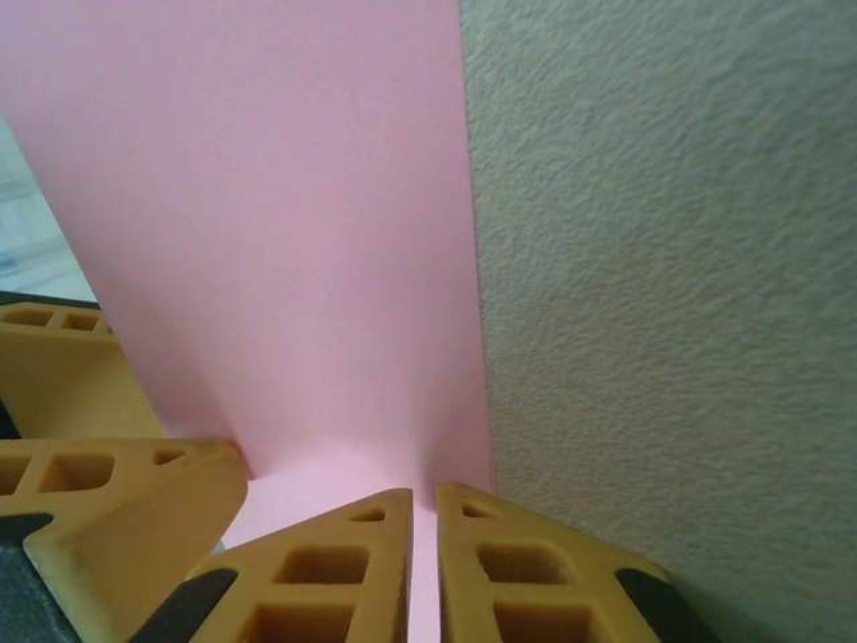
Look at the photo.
### You're trying to reach the pink paper near (248,164). Move left or right?
A. right B. left
B

### Tell me the along-axis distance from the gripper's tips to the pink paper near (248,164).
1.1 cm

### According to the camera on the gripper, do we move up or down to point at the pink paper near (248,164)?
A. up B. down
A

